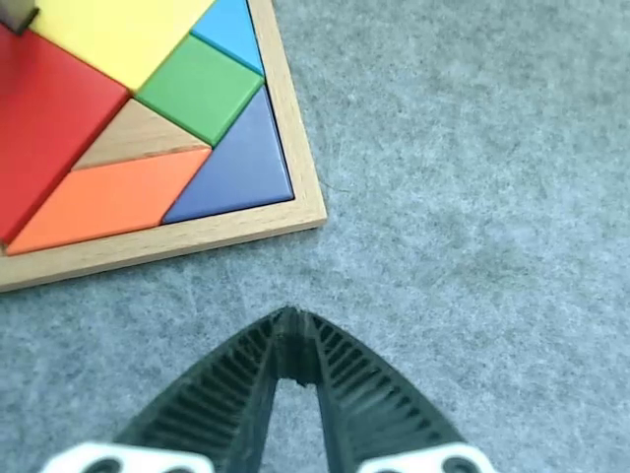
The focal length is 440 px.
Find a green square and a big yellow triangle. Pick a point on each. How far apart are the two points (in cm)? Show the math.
Green square: pixel (202, 89), depth ≈ 17.2 cm
Big yellow triangle: pixel (119, 33), depth ≈ 17.7 cm
Gap in the image plane ≈ 4.2 cm
Depth gap = 17.7 - 17.2 = 0.5 cm
Total distance = √(gap in the image plane² + depth gap²) = √(4.2² + 0.5²) = 4.2 cm
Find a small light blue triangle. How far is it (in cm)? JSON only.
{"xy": [231, 30], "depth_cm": 18.1}
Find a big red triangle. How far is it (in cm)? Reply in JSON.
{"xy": [44, 129], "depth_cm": 16.1}
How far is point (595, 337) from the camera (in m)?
0.181
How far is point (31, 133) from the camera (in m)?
0.160
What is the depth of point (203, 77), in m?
0.173
